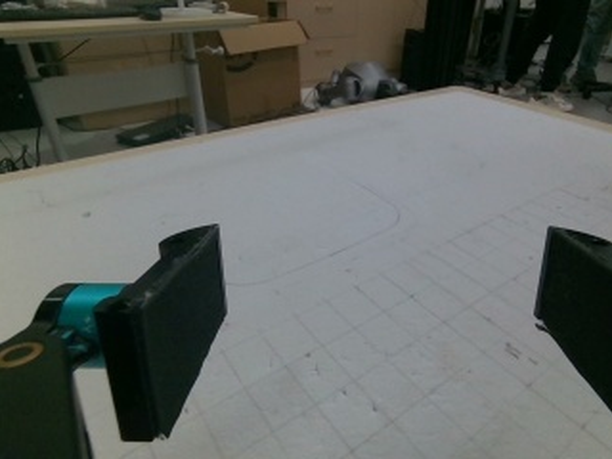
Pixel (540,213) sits 295 mm from the camera.
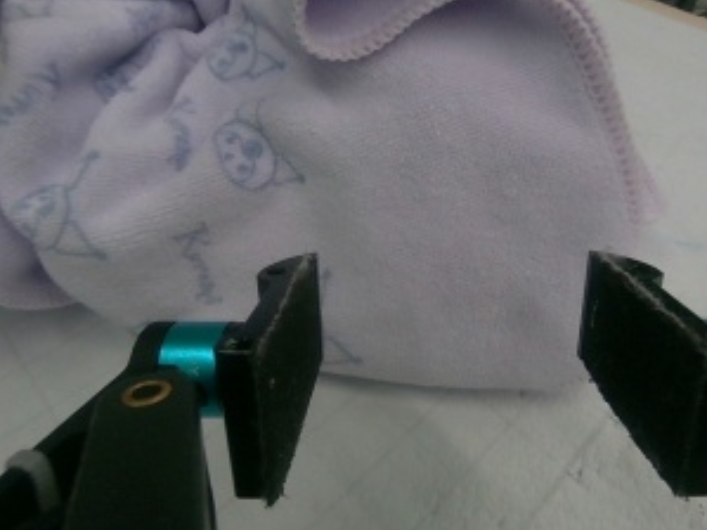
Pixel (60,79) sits 153 mm from the camera.
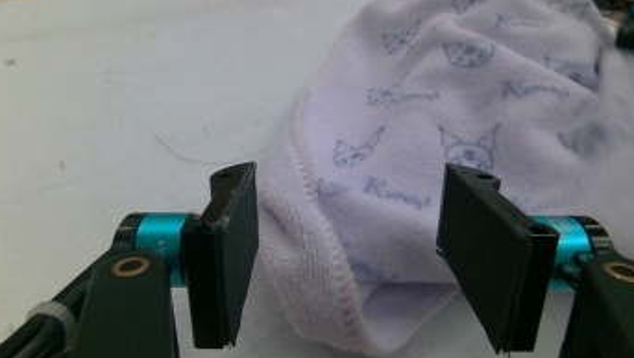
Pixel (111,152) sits 185 mm from the camera.
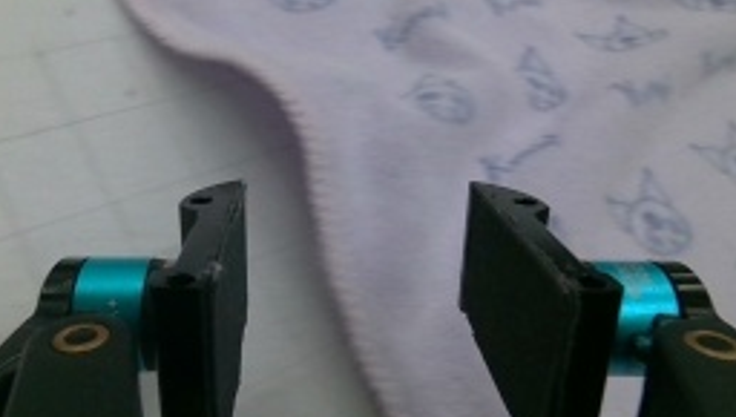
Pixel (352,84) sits 176 mm from the camera.
